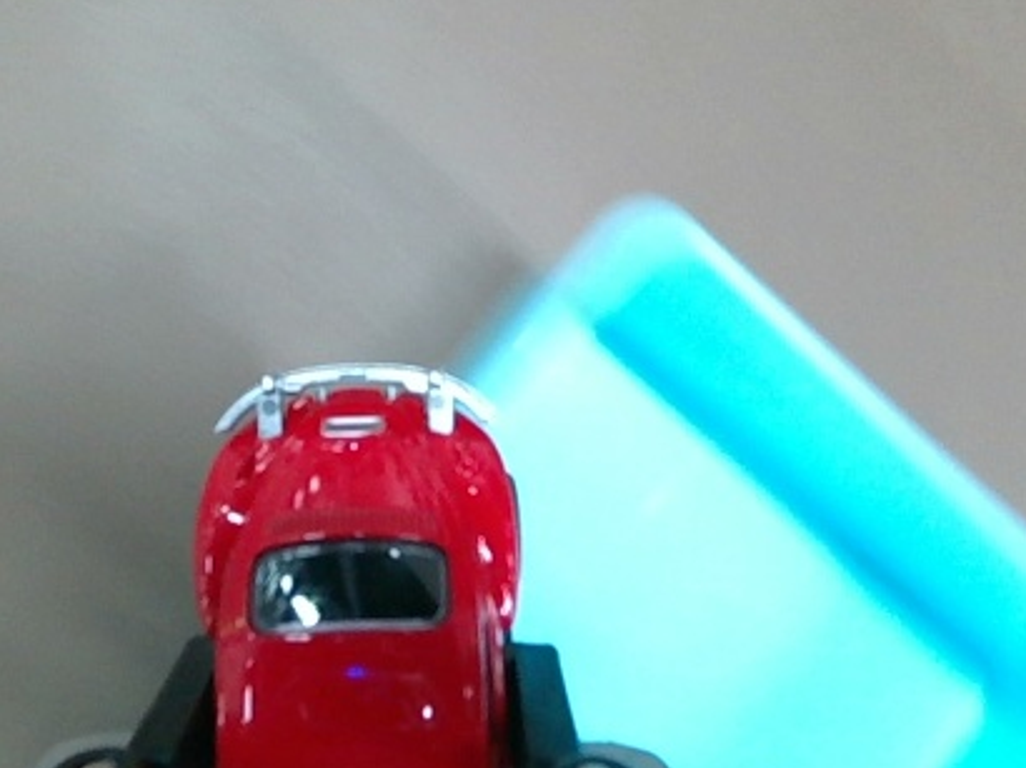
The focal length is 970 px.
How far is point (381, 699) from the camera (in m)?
0.124
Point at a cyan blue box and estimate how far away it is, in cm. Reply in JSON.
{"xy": [812, 594], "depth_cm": 33.3}
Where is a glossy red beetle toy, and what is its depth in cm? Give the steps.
Location: (356, 681)
Edge pixels: (213, 654), (506, 654)
Apparent size = 506 − 213 = 293 px
Real size ≈ 3.9 cm
Depth = focal length × real size ÷ apparent size = 970 × 3.9 ÷ 293 = 12.9 cm
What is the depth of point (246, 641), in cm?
12.5
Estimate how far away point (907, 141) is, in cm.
33.3
